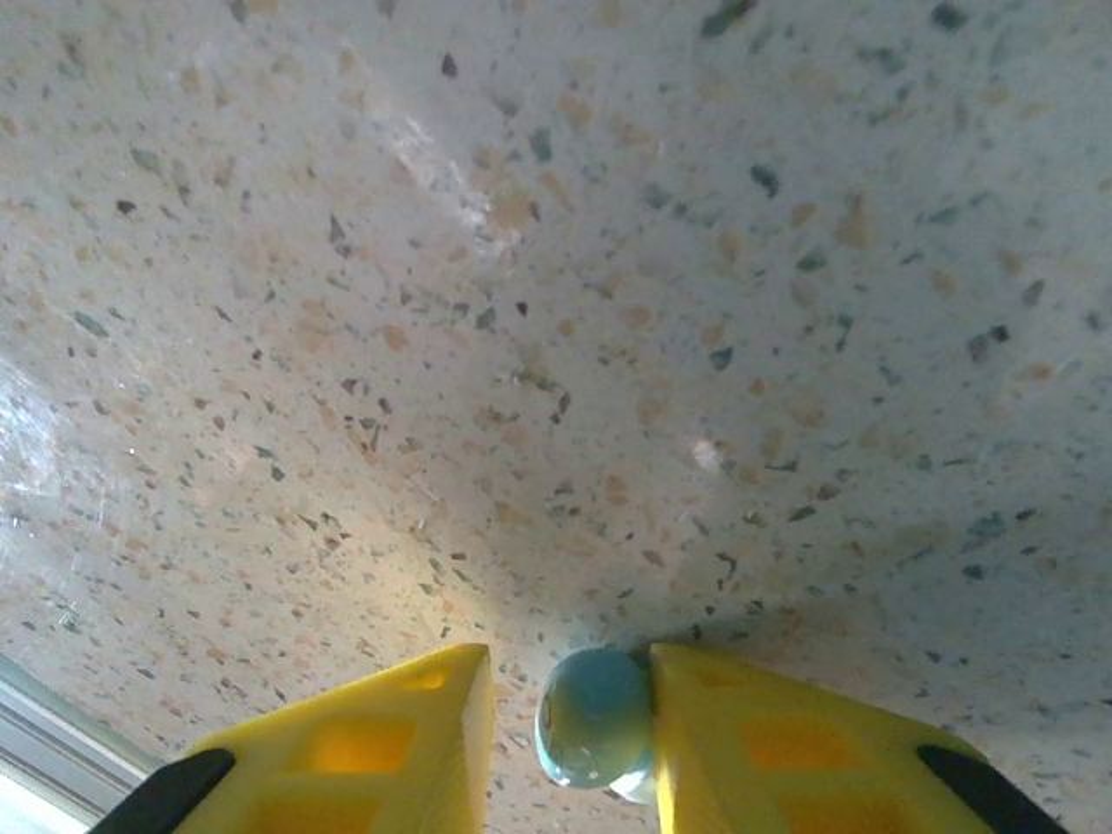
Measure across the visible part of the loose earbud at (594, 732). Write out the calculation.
Physical size ≈ 1.7 cm
Edges: (594, 647), (594, 787)
Size in the image = 787 - 647 = 140 px
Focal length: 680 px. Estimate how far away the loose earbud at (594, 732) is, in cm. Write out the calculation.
Depth = focal length × physical size / size in the image = 680 × 1.7 / 140 = 8.3 cm
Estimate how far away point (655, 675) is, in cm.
8.4
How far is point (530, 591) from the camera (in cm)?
9.3
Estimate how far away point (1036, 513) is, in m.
0.067
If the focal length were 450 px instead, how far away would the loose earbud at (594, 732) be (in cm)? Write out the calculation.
Depth = focal length × physical size / size in the image = 450 × 1.7 / 140 = 5.5 cm
